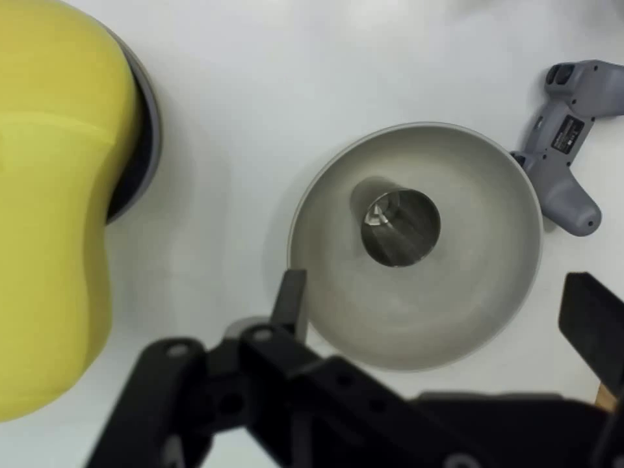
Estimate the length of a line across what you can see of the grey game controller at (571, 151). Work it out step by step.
Actual size ≈ 13.0 cm
Endpoints: (540, 206), (622, 65)
Size in pixels = √((622 - 540)² + (206 - 65)²) = 163 px
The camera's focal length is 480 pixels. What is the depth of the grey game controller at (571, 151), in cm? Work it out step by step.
Distance from the camera = focal length × actual size / size in pixels = 480 × 13.0 / 163 = 38.3 cm
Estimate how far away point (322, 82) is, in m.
0.40
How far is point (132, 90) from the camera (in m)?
0.28
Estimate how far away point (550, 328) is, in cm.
50.1
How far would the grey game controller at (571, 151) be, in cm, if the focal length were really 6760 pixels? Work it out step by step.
Distance from the camera = focal length × actual size / size in pixels = 6760 × 13.0 / 163 = 539.1 cm
